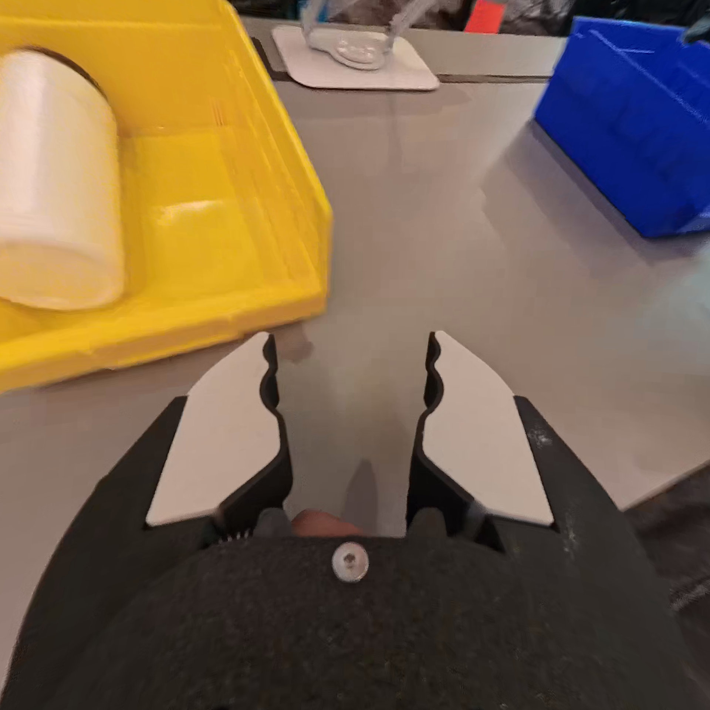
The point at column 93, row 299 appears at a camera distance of 21.0 centimeters.
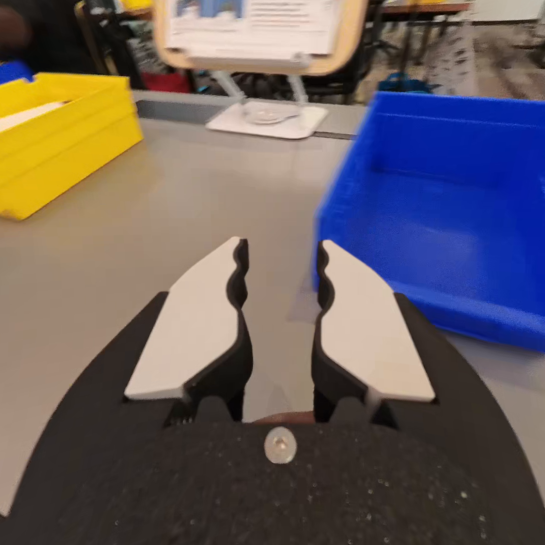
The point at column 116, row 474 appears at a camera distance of 4.8 centimeters.
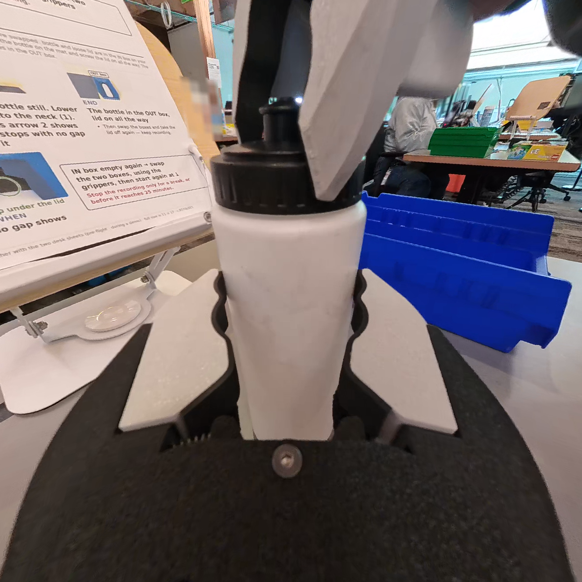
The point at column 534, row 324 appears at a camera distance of 23.3 centimeters.
